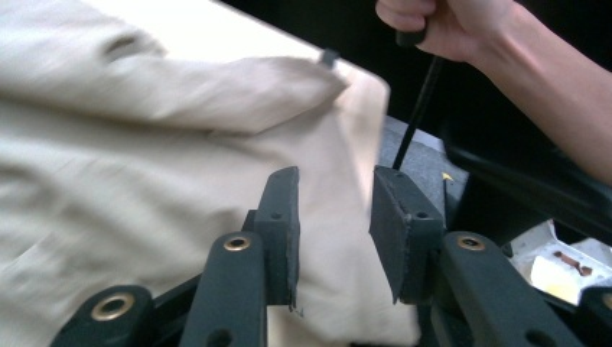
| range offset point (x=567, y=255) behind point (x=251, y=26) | 66.9 centimetres |
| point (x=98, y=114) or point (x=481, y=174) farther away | Point (x=481, y=174) |
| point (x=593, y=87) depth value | 23.7 centimetres |
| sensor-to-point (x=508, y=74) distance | 24.6 centimetres |
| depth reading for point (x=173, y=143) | 22.0 centimetres |
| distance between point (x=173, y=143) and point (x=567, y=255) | 132.2 centimetres |
